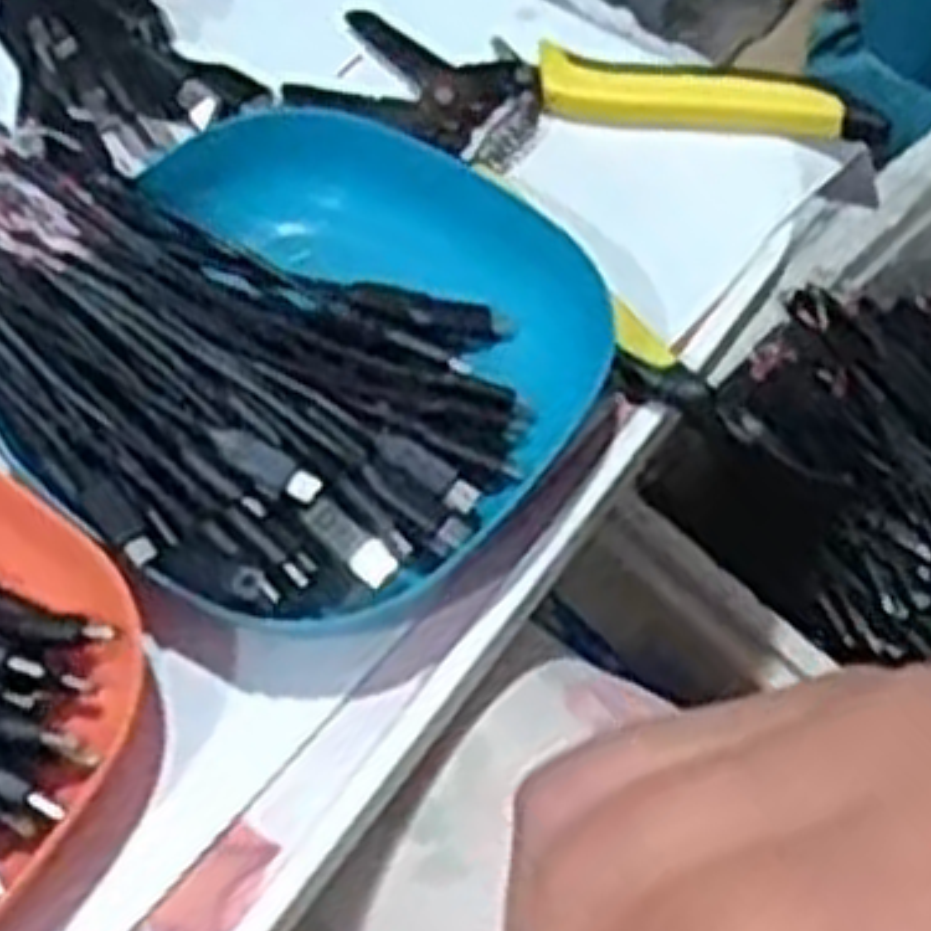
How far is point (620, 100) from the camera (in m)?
0.506
